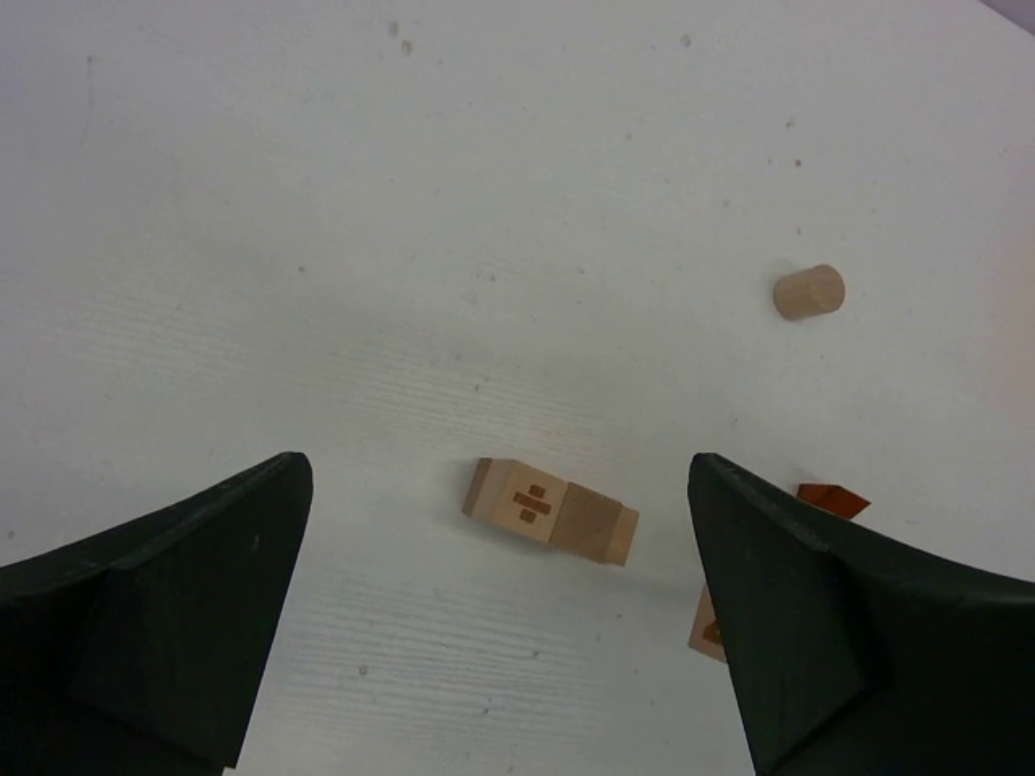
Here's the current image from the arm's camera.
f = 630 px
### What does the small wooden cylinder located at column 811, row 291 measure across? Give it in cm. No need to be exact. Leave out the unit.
3

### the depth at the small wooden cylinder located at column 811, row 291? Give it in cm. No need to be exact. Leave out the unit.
38

